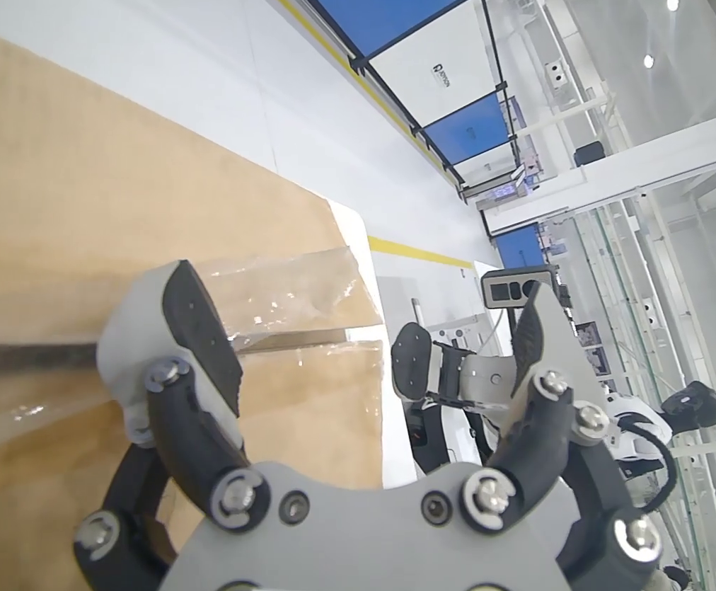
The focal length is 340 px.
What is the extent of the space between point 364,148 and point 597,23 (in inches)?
321.47

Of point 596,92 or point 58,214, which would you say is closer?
point 58,214

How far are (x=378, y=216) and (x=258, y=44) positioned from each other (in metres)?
1.265

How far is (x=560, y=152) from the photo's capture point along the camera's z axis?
21.664 ft

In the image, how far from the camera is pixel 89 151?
13.2cm

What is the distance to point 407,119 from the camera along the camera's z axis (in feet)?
11.668

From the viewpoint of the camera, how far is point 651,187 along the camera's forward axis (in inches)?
209.00

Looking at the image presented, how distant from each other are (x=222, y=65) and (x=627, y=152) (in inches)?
264.06

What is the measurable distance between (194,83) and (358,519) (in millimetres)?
1515

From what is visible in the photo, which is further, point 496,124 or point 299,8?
point 496,124

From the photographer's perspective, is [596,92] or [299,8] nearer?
[299,8]

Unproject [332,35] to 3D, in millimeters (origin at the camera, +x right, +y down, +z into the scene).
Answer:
(-193, -1942, 2341)

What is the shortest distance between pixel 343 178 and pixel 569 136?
705.4cm

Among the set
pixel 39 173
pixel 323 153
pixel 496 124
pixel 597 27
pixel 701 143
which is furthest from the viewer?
pixel 597 27

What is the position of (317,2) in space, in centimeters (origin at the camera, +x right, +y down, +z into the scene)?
(-27.9, -195.2, 205.9)

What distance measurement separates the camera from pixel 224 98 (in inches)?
51.31

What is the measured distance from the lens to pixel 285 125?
1.658m

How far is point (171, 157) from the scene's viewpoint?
16.5 cm

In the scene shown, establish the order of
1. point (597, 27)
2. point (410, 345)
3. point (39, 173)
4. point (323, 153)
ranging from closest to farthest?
point (39, 173) → point (410, 345) → point (323, 153) → point (597, 27)

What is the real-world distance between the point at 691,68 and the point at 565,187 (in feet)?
11.788

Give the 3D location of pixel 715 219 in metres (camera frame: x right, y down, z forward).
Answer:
(7.057, -1.452, 5.949)

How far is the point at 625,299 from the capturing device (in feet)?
24.079

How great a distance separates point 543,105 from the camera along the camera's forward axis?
6.383 meters
